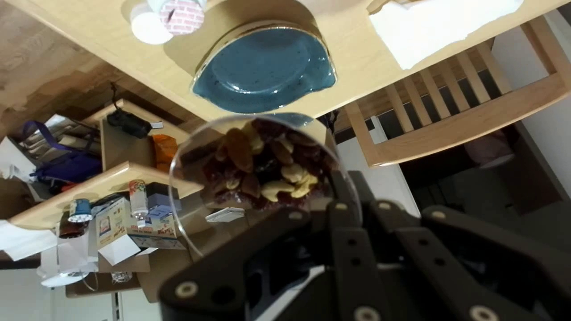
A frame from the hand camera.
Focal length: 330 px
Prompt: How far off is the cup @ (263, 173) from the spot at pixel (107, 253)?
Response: 4.9 feet.

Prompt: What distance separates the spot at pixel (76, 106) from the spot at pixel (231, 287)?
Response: 5.9 feet.

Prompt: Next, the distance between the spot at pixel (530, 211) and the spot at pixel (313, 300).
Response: 14.1 feet.

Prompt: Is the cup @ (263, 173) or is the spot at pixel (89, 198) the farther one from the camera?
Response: The spot at pixel (89, 198).

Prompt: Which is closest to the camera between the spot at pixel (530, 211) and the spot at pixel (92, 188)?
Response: The spot at pixel (92, 188).

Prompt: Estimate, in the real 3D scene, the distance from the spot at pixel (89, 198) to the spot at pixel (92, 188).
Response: 0.3 feet.

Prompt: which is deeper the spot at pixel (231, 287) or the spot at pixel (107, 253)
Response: The spot at pixel (107, 253).

